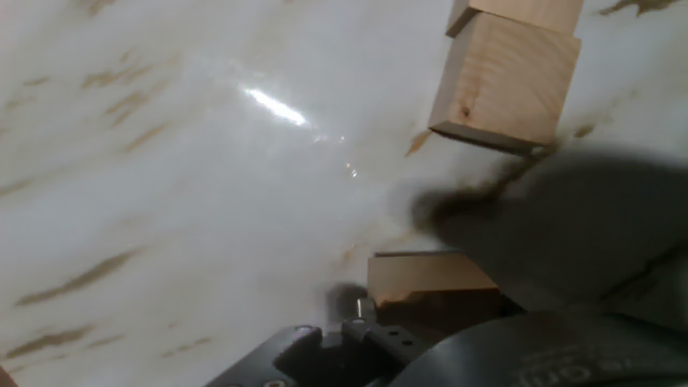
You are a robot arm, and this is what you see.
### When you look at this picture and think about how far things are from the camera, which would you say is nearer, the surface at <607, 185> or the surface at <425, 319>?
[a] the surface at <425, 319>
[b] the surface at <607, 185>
a

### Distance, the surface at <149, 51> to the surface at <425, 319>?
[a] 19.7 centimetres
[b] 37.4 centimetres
a

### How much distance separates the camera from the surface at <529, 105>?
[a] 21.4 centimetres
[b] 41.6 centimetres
a

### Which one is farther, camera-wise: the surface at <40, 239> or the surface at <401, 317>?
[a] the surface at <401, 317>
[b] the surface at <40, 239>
b

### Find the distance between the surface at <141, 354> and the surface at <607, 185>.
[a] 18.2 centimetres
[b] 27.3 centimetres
b

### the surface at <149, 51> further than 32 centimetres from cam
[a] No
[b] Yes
a

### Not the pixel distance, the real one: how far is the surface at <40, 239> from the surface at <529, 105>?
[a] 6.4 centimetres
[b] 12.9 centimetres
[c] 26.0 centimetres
c

